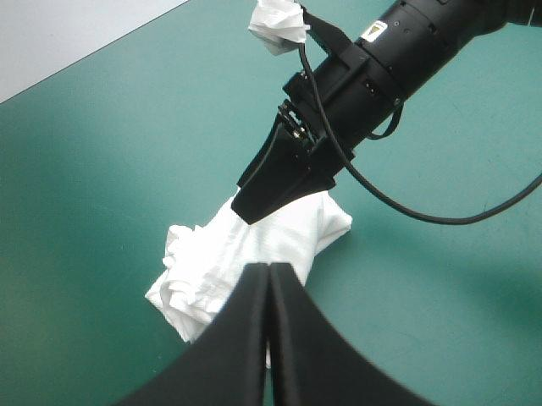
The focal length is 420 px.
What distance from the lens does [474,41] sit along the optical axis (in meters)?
0.576

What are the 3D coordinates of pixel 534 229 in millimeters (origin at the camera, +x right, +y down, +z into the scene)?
(286, 51, 454)

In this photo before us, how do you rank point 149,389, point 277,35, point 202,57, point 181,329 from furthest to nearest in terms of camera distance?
point 202,57, point 181,329, point 277,35, point 149,389

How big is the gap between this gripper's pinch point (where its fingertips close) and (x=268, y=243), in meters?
0.334

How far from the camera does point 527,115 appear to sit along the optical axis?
51.8cm

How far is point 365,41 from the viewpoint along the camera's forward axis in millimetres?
277

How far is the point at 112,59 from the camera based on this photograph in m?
0.618

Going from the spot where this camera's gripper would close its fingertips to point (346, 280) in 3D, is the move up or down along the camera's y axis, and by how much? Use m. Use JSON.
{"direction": "down", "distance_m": 0.073}

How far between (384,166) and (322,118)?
253mm

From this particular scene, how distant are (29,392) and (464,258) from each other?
46.5cm

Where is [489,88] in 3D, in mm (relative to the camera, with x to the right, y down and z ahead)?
(282, -120, 540)

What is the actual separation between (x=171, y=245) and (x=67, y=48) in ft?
1.272

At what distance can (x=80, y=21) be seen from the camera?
66.5cm

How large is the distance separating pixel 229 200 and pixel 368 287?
180 mm

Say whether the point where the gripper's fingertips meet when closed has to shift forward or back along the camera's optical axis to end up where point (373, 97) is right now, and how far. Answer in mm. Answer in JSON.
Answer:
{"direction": "forward", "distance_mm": 153}

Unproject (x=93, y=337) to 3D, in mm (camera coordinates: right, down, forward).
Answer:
(-181, 162, 441)

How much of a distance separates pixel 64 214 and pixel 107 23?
0.325 meters

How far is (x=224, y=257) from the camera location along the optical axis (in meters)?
0.450

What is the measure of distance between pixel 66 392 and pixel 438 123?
50.8 cm

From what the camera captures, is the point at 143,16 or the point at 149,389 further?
the point at 143,16

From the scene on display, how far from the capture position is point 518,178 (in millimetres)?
481

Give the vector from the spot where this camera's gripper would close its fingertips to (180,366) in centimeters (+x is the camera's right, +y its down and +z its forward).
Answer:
(-1.6, -0.1, -5.1)

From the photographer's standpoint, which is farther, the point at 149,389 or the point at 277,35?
the point at 277,35

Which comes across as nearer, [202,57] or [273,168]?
[273,168]

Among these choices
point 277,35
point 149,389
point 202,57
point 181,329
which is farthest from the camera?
point 202,57

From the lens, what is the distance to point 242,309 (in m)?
0.089

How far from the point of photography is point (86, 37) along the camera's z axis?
64.9 centimetres
